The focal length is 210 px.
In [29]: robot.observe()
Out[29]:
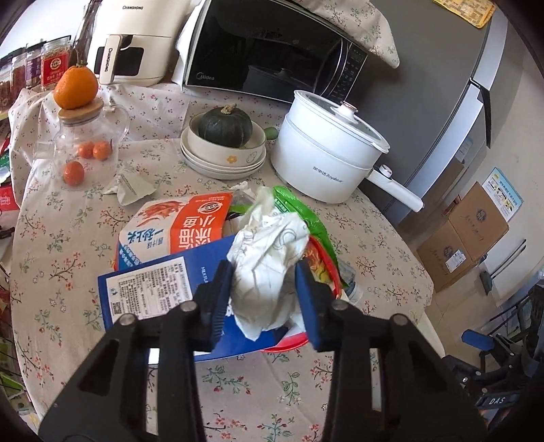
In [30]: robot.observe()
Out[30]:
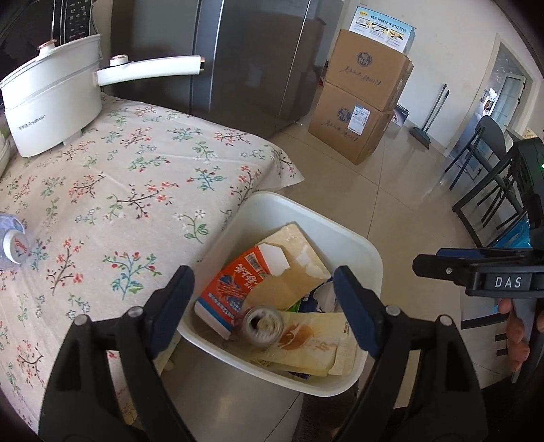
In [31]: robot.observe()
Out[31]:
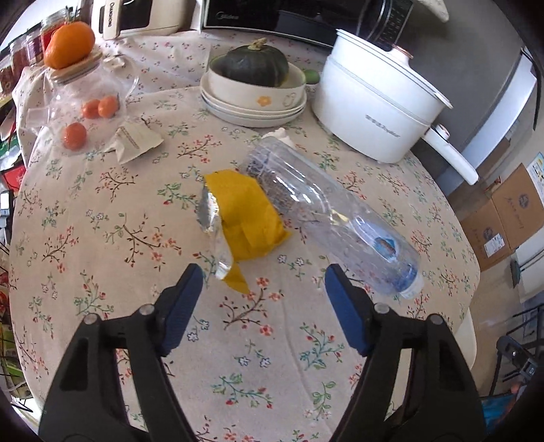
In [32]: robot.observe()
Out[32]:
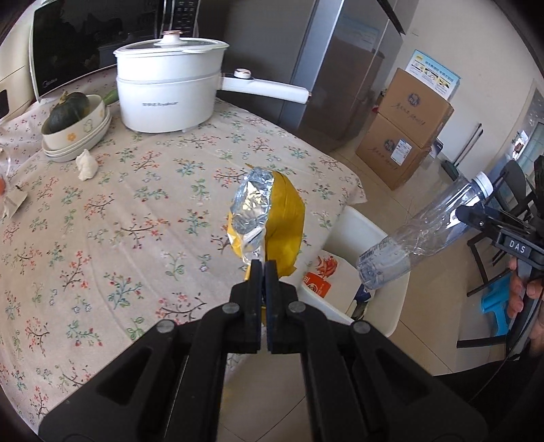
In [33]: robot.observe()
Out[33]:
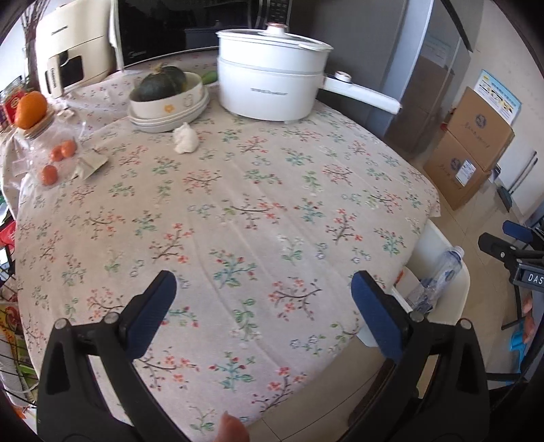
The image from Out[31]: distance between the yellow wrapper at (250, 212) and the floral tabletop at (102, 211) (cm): 16.1
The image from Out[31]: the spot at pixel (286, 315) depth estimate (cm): 16.9
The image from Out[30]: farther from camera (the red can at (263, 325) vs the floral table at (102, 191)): red can
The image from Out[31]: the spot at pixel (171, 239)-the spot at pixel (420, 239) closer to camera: spot at pixel (171, 239)
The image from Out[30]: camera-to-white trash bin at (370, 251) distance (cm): 27.4
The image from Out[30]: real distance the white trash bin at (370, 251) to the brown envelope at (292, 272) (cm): 12.4
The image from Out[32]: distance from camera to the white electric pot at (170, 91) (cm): 28.5
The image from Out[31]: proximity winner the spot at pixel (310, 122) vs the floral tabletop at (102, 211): floral tabletop at (102, 211)
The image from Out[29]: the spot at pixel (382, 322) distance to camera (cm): 6.8
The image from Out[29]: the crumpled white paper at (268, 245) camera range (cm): 11.3
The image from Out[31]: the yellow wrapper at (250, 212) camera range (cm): 18.4
